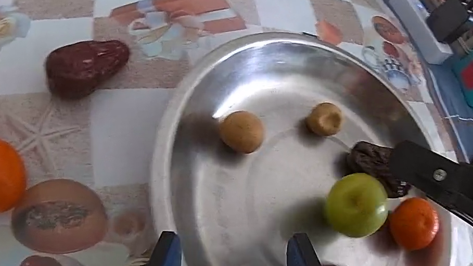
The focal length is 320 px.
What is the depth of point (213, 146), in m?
0.191
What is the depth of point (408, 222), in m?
0.202
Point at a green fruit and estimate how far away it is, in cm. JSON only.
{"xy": [356, 201], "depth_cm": 17.9}
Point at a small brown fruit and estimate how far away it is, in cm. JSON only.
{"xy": [241, 128], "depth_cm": 18.4}
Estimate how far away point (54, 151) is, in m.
0.159
